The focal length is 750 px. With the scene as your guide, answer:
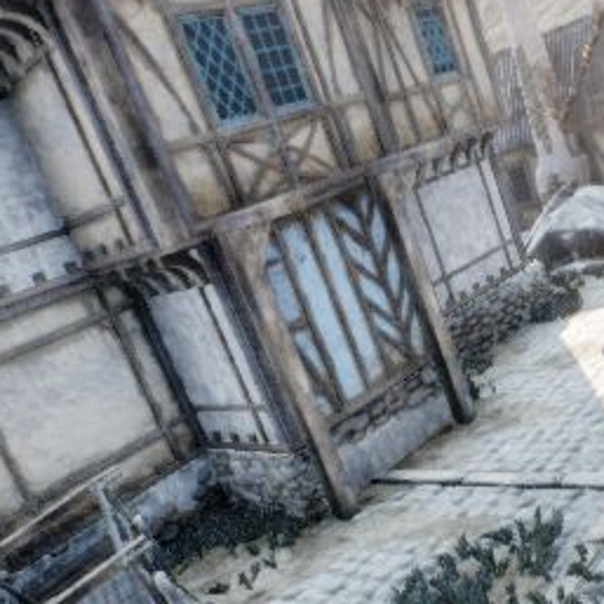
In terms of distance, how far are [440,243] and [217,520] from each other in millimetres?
6612

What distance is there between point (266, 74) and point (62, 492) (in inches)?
234

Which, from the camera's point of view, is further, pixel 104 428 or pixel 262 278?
pixel 104 428

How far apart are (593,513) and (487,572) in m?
1.32

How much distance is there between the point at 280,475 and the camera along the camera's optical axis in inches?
394

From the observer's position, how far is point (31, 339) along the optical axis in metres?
10.3

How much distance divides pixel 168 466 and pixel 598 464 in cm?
605

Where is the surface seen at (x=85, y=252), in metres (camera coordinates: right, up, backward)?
(-2.70, 0.61, -10.58)

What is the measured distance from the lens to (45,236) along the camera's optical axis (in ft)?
34.8

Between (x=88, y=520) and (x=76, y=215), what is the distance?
3960 millimetres

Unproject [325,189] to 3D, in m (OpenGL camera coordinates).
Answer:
(0.39, 1.50, -10.35)

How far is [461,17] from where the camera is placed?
1424cm

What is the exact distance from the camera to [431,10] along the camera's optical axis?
541 inches

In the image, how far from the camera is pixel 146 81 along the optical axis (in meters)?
9.10

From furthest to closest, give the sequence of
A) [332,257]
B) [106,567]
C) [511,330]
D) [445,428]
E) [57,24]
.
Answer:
[511,330]
[445,428]
[332,257]
[57,24]
[106,567]

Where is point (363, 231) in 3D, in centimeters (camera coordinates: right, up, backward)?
(95, 101, -1099)

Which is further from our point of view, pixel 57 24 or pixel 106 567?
pixel 57 24

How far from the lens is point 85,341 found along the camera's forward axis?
10.8 m

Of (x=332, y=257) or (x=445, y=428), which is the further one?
(x=445, y=428)

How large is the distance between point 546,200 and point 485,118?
29.4 feet

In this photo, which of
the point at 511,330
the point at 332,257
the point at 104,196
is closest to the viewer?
the point at 104,196

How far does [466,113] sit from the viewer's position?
14043 millimetres

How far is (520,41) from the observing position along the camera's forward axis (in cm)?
2146
